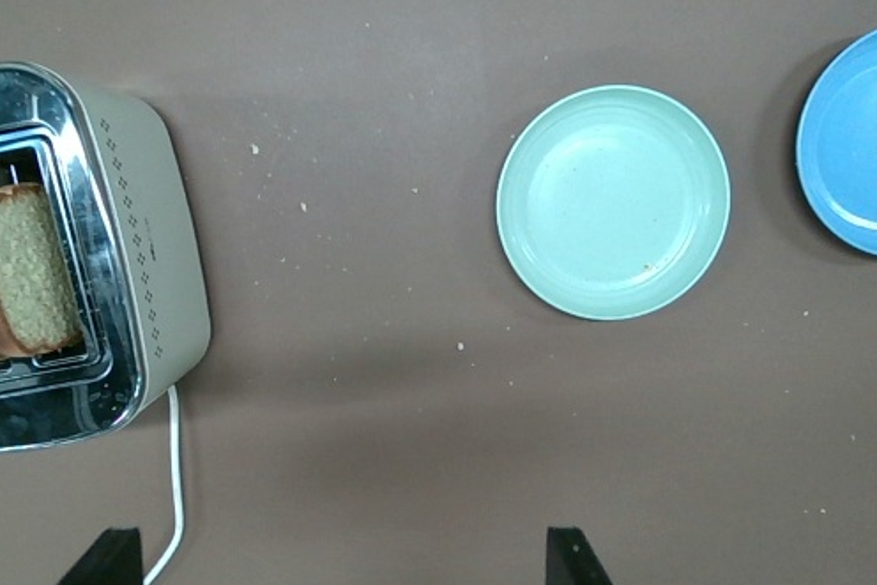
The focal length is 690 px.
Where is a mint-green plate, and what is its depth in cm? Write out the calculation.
Location: (614, 188)
Endpoints: (529, 287), (698, 118)
Span in the image = √((698 - 529)² + (287 - 118)²) = 239 px
True span ≈ 20.0 cm
Distance from the camera = focal length × true span / span in the image = 690 × 20.0 / 239 = 57.7 cm
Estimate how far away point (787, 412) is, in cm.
62.9
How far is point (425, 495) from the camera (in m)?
0.646
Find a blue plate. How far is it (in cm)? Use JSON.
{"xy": [872, 142], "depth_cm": 58.1}
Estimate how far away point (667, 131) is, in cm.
58.4
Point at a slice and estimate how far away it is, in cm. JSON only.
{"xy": [16, 285], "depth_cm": 41.3}
